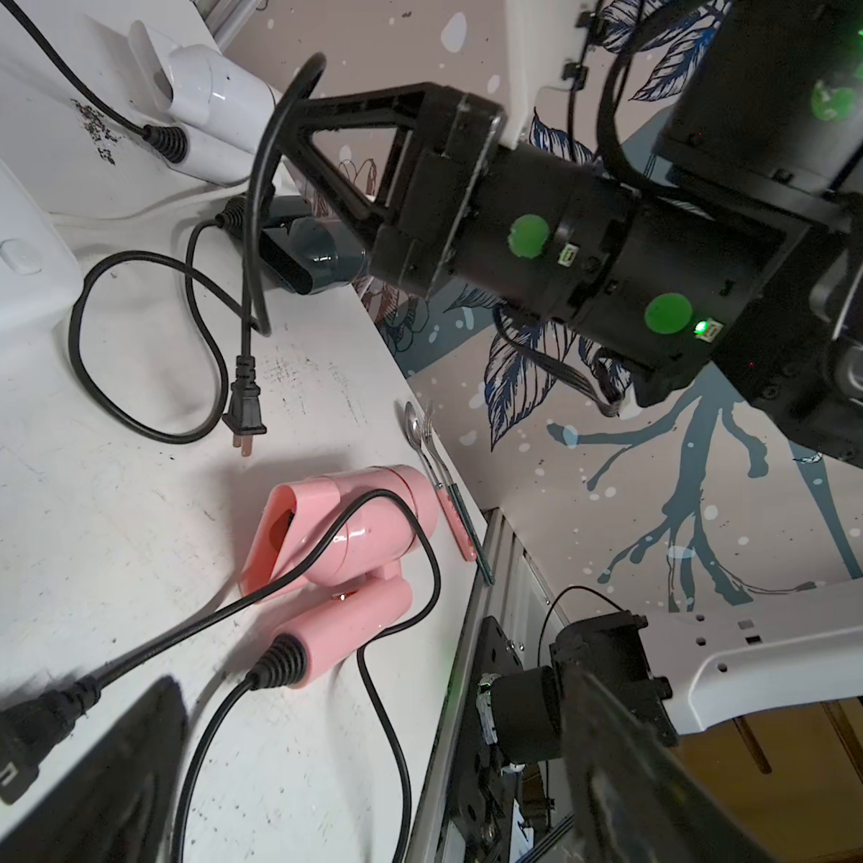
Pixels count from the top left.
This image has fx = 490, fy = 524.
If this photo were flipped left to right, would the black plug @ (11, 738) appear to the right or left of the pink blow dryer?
right
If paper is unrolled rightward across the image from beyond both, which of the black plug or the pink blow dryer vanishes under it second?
the pink blow dryer
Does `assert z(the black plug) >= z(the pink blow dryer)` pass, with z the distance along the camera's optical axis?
no
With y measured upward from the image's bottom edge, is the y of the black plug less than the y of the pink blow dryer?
yes
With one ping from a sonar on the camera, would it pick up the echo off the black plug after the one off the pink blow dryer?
no
